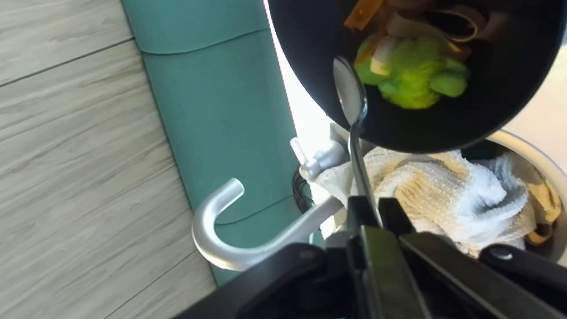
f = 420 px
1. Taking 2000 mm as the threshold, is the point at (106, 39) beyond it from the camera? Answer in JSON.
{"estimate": false}
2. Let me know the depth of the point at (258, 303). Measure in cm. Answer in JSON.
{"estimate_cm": 9.0}
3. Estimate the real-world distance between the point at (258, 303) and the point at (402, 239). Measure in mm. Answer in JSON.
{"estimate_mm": 61}
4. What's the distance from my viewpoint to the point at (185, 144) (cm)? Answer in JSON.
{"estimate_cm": 164.6}
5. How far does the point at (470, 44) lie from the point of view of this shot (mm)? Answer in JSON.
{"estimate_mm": 255}
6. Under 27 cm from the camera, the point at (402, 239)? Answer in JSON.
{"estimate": true}
